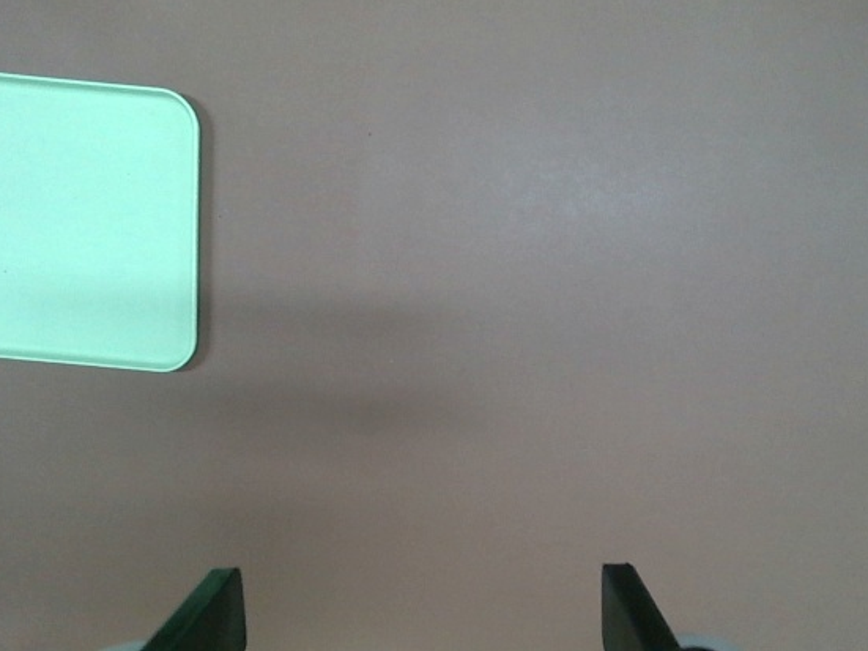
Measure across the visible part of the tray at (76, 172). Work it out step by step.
True size ≈ 26.7 cm
Opposite edges: (74, 363), (78, 81)
Apparent size = sqrt((78 - 74)^2 + (363 - 81)^2) = 282 px
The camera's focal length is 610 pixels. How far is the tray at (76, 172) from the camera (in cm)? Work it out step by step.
Depth = focal length * true size / apparent size = 610 * 26.7 / 282 = 57.8 cm
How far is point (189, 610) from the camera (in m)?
0.12
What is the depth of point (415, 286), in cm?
59.0
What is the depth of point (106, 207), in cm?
57.5
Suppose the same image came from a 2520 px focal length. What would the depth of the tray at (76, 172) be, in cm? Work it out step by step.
Depth = focal length * true size / apparent size = 2520 * 26.7 / 282 = 238.6 cm
